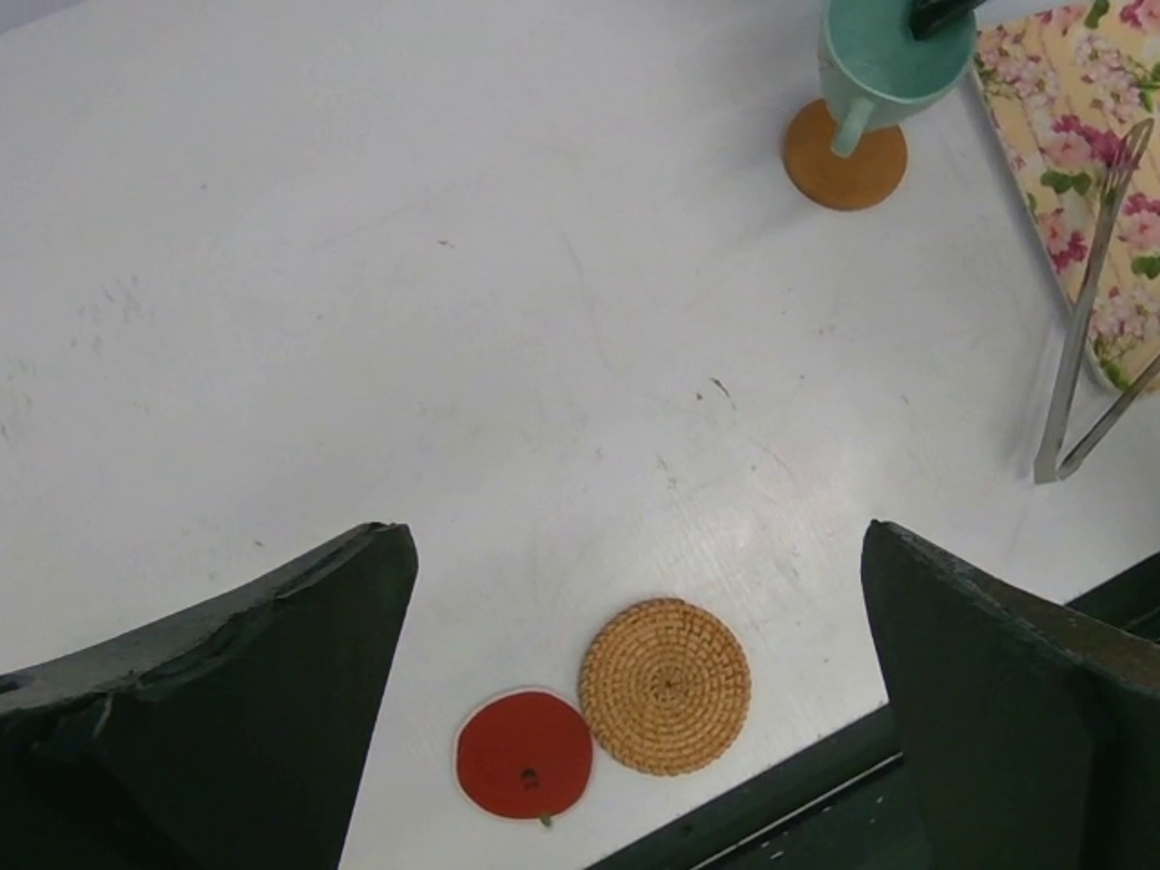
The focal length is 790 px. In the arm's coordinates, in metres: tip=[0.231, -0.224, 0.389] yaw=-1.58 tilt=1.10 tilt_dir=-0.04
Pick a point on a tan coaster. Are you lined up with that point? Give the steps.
Tan coaster: pixel (664, 669)
Where the gripper would land if lowered straight down: (610, 595)
Error right in the picture ≈ 0.034 m
Error up in the picture ≈ -0.047 m
Picture right, in the arm's axes = (cos(yaw), sin(yaw)) = (cos(-1.58), sin(-1.58)) = (-0.009, -1.000)
Picture up, in the arm's axes = (-sin(yaw), cos(yaw)) = (1.000, -0.009)
Move = error right · picture right + error up · picture up = 0.034 · (-0.009, -1.000) + (-0.047) · (1.000, -0.009) = (-0.047, -0.034) m
Target = tip + move = (0.231, -0.224) + (-0.047, -0.034) = (0.184, -0.258) m
Length of the move = √((-0.047)² + (-0.034)²) = 0.058 m
Lined up (within 0.02 m)? 0.058 ≥ 0.02, so no
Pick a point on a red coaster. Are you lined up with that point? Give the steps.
Red coaster: pixel (524, 742)
Where the gripper would land if lowered straight down: (610, 595)
Error right in the picture ≈ -0.053 m
Error up in the picture ≈ -0.090 m
Picture right, in the arm's axes = (cos(yaw), sin(yaw)) = (cos(-1.58), sin(-1.58)) = (-0.009, -1.000)
Picture up, in the arm's axes = (-sin(yaw), cos(yaw)) = (1.000, -0.009)
Move = error right · picture right + error up · picture up = -0.053 · (-0.009, -1.000) + (-0.090) · (1.000, -0.009) = (-0.090, 0.054) m
Target = tip + move = (0.231, -0.224) + (-0.090, 0.054) = (0.141, -0.170) m
Length of the move = √((-0.090)² + 0.054²) = 0.105 m
Lined up (within 0.02 m)? 0.105 ≥ 0.02, so no
